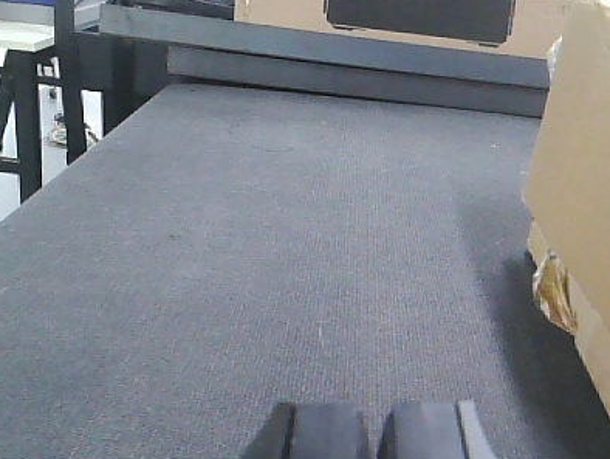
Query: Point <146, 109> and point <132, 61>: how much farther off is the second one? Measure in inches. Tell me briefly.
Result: The difference in camera distance, point <132, 61> minus point <146, 109>, is 17.3 inches.
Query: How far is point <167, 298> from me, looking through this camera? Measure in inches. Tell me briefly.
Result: Point <167, 298> is at a depth of 18.3 inches.
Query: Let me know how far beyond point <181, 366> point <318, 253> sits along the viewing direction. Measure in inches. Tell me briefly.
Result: With point <181, 366> set to zero depth, point <318, 253> sits at 5.6 inches.
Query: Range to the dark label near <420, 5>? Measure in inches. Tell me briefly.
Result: The dark label near <420, 5> lies at roughly 37.8 inches from the camera.
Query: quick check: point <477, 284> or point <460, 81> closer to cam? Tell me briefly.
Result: Looking at point <477, 284> and point <460, 81>, what sits nearer the lens is point <477, 284>.
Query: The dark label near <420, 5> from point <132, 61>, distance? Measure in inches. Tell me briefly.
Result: The 3D distance between the dark label near <420, 5> and point <132, 61> comes to 21.3 inches.
